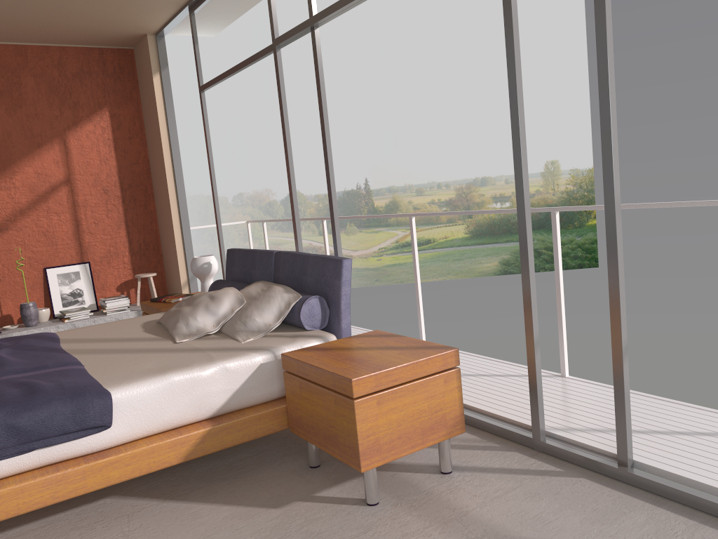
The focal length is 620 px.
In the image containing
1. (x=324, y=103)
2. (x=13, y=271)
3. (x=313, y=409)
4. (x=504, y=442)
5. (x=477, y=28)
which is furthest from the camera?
(x=477, y=28)

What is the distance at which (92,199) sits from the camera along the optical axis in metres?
6.89

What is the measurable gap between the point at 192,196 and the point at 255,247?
124 inches

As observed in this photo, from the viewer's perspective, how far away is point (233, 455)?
3.22 meters

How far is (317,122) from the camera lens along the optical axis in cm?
2328

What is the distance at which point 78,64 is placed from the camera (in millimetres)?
6746

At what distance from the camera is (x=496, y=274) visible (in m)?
23.3

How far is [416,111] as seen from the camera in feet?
74.9

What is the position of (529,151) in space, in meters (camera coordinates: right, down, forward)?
(6.18, -4.27, 22.60)

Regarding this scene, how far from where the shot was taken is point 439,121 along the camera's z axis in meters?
22.8

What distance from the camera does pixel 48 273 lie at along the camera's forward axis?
21.9 ft

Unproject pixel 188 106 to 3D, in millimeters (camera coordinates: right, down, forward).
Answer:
(-6485, -6217, 23714)

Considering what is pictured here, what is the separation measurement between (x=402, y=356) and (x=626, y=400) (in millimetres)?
926

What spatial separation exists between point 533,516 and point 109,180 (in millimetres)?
6085

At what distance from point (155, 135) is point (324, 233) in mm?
2472

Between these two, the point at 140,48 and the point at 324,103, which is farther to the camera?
the point at 140,48

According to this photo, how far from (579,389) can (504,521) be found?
1.34 m

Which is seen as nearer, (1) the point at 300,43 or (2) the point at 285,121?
(2) the point at 285,121

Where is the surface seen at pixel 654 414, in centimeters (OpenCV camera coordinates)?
(143, 70, 302)

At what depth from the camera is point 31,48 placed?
6493 millimetres

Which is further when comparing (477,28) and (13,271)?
(477,28)

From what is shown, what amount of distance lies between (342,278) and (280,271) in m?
0.73

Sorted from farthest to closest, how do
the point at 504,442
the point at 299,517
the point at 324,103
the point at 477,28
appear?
1. the point at 477,28
2. the point at 324,103
3. the point at 504,442
4. the point at 299,517
